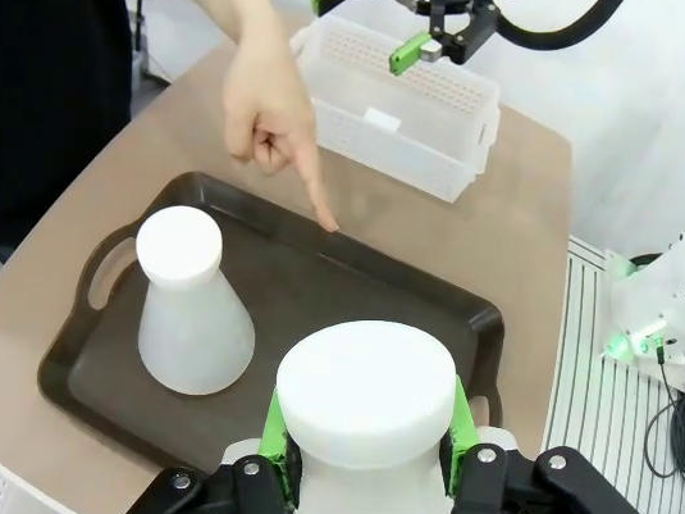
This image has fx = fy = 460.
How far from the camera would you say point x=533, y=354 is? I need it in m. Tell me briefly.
That's 0.48 m.
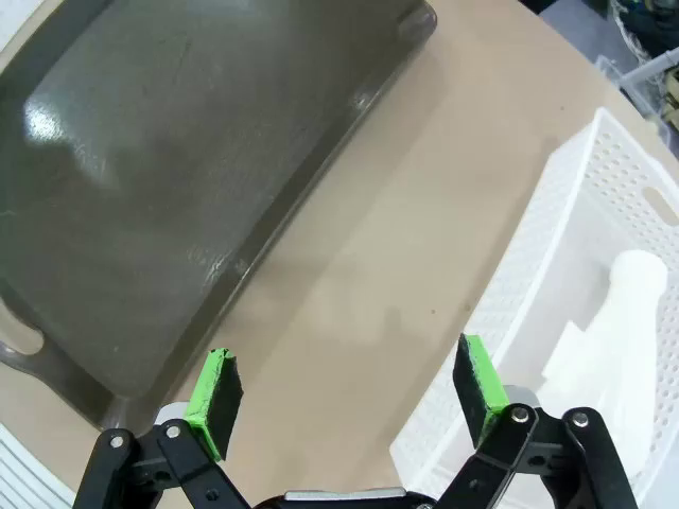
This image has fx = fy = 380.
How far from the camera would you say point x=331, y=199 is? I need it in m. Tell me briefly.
That's 0.25 m.
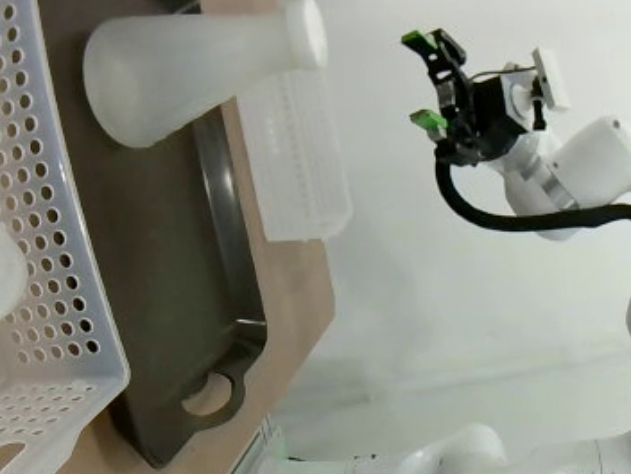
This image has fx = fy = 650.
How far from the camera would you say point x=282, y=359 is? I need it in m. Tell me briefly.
That's 0.78 m.
